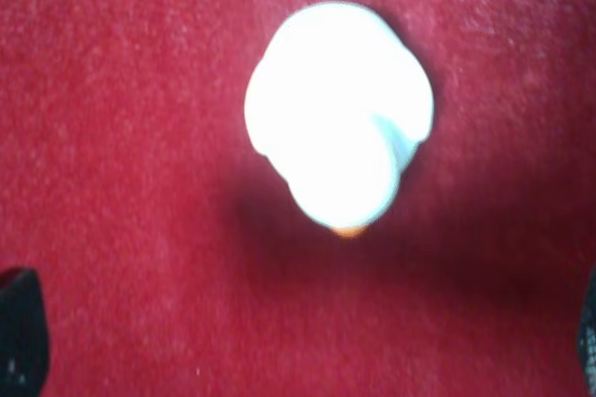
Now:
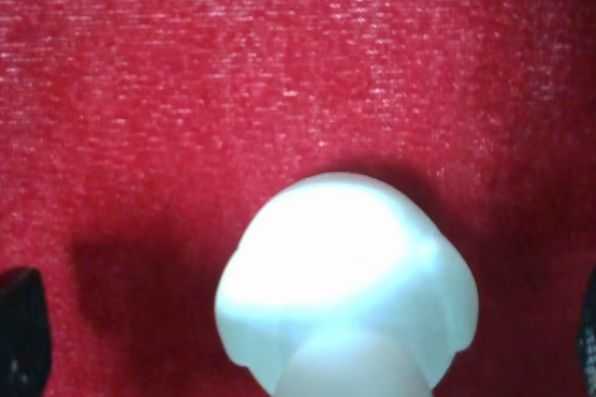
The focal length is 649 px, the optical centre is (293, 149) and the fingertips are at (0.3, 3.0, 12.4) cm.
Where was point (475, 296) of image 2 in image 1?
[432, 98]
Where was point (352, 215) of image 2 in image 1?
[344, 26]
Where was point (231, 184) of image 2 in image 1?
[255, 26]
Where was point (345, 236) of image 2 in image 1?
[339, 41]
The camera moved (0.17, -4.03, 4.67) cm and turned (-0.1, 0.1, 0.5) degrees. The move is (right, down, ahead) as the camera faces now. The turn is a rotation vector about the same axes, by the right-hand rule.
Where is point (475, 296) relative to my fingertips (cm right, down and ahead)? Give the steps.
In image 1: (432, 98)
Lens distortion: small
With the camera's turn undone = (432, 98) rotated by (0.1, -0.1, -0.5) degrees = (430, 96)
Disparity in y = 96 - 296 = -200 px
Pixels from centre = 96 - 149 = -53 px
Depth = (focal length * move down - pixels from centre * move ahead) / disparity = (649 * (-4.03) - (-53) * 4.67) / (-200) = (-2615.47 - (-247.51)) / (-200) = -2367.96 / (-200) = 11.8 cm
Right of the camera = (x - centre x) * depth / focal length = (475 - 293) * 11.8 / 649 = 3.3 cm
Down from the camera = (y - centre y) * depth / focal length = (296 - 149) * 11.8 / 649 = 2.7 cm
Offset = (right, down, depth) - fingertips = (3.3, 2.7, 11.8) - (0.3, 3.0, 12.4) = (3.0, -0.3, -0.6) cm
Would closing now pinch that exact spot? maybe
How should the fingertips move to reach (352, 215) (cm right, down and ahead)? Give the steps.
In image 1: (344, 26)
Lens distortion: small
With the camera's turn undone = (344, 26) rotated by (0.1, -0.1, -0.5) degrees = (342, 24)
Disparity in y = 24 - 215 = -191 px
Pixels from centre = 24 - 149 = -125 px
Depth = (focal length * move down - pixels from centre * move ahead) / disparity = (649 * (-4.03) - (-125) * 4.67) / (-191) = (-2615.47 - (-583.75)) / (-191) = -2031.72 / (-191) = 10.6 cm
Right of the camera = (x - centre x) * depth / focal length = (352 - 293) * 10.6 / 649 = 1.0 cm
Down from the camera = (y - centre y) * depth / focal length = (215 - 149) * 10.6 / 649 = 1.1 cm
Offset = (right, down, depth) - fingertips = (1.0, 1.1, 10.6) - (0.3, 3.0, 12.4) = (0.7, -1.9, -1.8) cm
Would closing now pinch that exact spot? no
